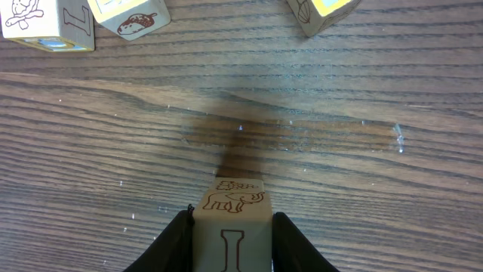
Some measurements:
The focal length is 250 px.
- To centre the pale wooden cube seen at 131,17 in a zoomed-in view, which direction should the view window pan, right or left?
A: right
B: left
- B
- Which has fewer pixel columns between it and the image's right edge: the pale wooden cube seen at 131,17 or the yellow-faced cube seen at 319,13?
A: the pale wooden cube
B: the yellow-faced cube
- B
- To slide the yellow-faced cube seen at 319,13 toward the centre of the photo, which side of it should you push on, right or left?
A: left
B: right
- B
